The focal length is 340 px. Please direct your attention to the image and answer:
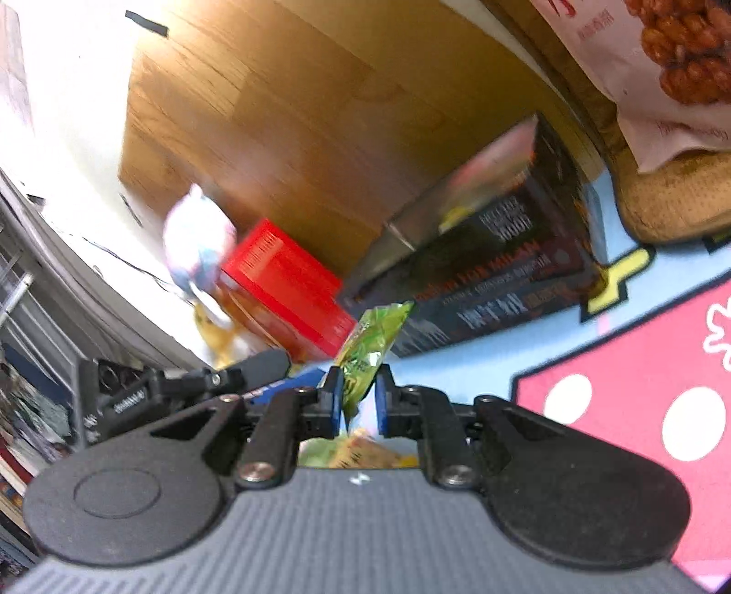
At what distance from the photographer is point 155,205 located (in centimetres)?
62.7

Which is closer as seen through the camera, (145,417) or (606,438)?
(606,438)

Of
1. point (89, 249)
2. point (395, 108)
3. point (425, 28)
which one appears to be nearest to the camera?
point (425, 28)

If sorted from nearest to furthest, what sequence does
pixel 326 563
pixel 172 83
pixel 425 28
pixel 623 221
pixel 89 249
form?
pixel 326 563 < pixel 623 221 < pixel 425 28 < pixel 172 83 < pixel 89 249

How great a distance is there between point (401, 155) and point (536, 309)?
22.6 cm

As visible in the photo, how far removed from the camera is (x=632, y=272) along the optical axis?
0.142 m

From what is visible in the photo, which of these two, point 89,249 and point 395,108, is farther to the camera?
point 89,249

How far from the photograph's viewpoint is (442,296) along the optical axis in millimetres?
231

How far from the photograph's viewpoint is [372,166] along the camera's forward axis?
36.6 cm

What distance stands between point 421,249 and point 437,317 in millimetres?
59

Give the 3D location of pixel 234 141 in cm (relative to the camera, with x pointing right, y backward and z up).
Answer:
(-16.6, -41.1, 20.7)

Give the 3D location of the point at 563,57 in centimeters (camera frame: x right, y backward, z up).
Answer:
(16.2, -18.3, 18.6)

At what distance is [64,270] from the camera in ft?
2.780

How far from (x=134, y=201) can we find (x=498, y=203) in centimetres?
78.5

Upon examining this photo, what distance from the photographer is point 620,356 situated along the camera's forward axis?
122 millimetres

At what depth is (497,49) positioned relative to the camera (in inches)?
8.52

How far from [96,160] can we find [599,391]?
37.09 inches

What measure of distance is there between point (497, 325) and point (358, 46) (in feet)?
0.869

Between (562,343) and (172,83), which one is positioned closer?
(562,343)

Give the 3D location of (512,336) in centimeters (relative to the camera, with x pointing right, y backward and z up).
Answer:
(10.0, -20.2, -2.7)

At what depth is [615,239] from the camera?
167 mm

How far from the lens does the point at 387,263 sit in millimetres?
243

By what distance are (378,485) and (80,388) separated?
0.808 feet
